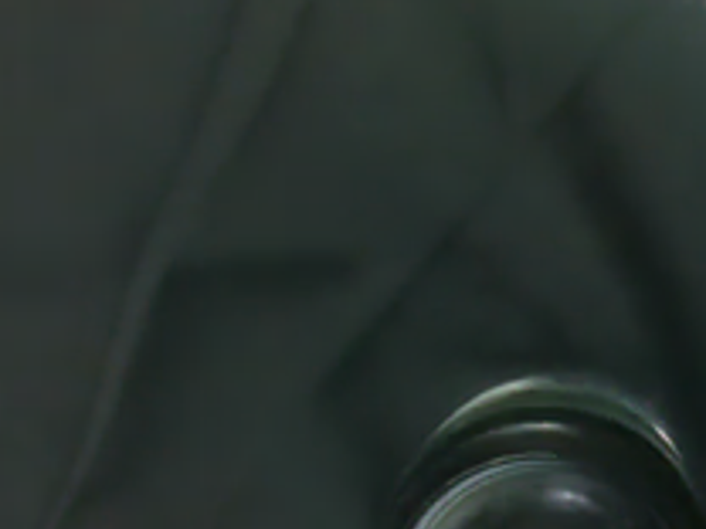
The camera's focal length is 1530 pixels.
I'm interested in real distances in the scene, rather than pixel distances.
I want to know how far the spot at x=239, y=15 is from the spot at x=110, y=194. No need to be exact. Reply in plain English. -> Measured point to point, the spot at x=239, y=15 and the spot at x=110, y=194 are 6cm apart.
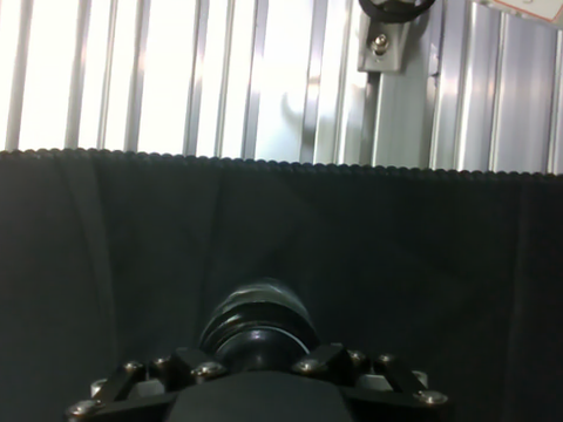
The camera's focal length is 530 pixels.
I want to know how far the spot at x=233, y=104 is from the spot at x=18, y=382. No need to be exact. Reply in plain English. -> Measured point to point, the spot at x=233, y=104 and the spot at x=18, y=382 are 24cm apart.
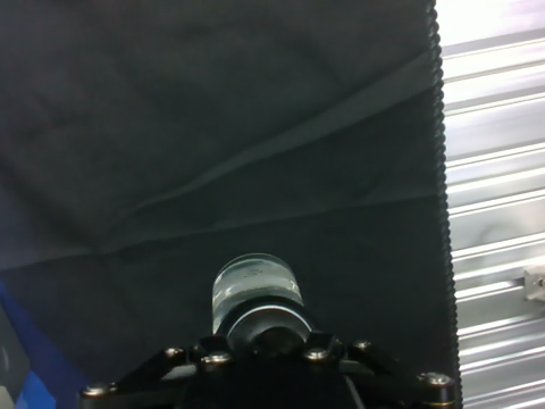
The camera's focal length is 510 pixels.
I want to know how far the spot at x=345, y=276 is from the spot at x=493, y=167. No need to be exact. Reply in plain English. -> Measured point to point, the spot at x=345, y=276 and the spot at x=493, y=167 are 14cm apart.
